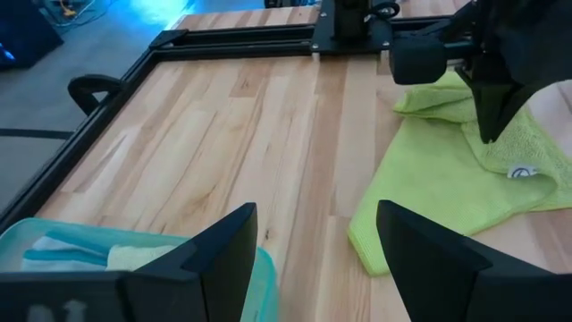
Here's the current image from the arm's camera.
Q1. On which side should I place a label so it stays clear of the cloth seen at (130, 258), right or left?
A1. Right

Q2. Scanning this image left to right, as in English, would you reach the cloth seen at (130, 258) after or before the centre?
A2. Before

